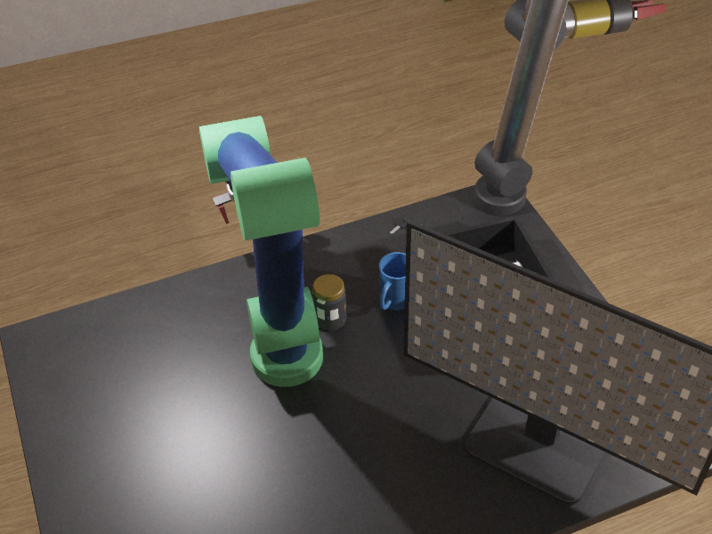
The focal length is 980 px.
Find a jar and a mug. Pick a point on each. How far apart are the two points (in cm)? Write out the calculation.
Jar: at (329, 302), depth: about 185.0 cm
Mug: at (391, 285), depth: about 189.5 cm
Offset in the image plane: about 12.2 cm
Depth offset = 189.5 - 185.0 = 4.5 cm
Straight-line distance = sqrt(offset in the image plane^2 + depth offset^2) = sqrt(12.2^2 + 4.5^2) = 13.0 cm
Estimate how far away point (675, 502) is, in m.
2.615
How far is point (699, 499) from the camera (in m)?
2.619
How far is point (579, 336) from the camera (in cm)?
147.8
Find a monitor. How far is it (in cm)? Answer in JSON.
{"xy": [556, 370], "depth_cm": 156.1}
